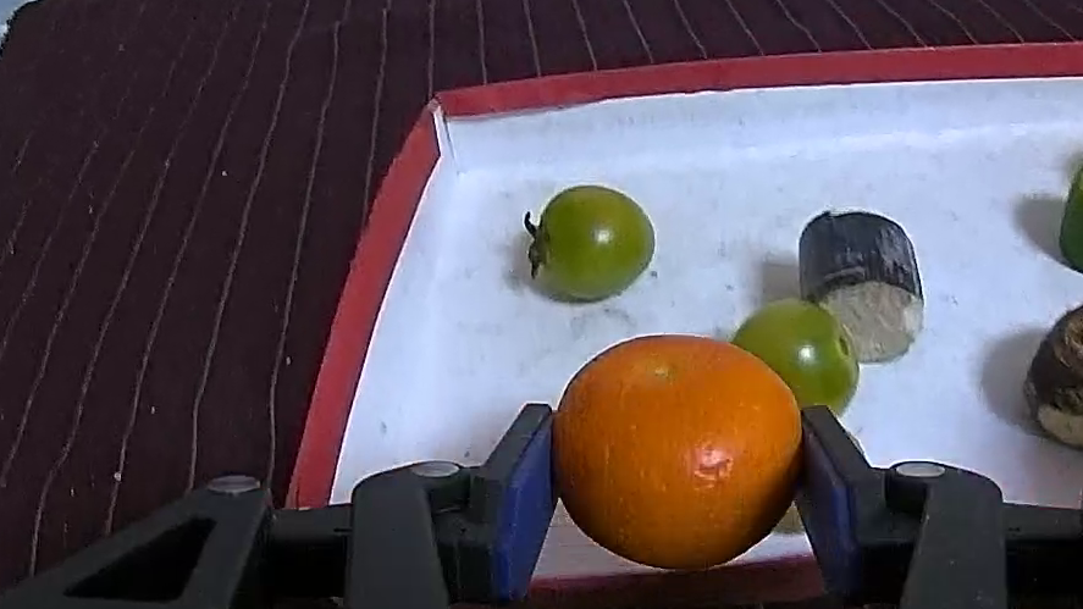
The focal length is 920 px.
Width across the orange located at (674,438), please. Measure in m. 0.037 m.
Give your best guess for how wide the green tomato located at (594,239) is. Measure in m. 0.037 m.
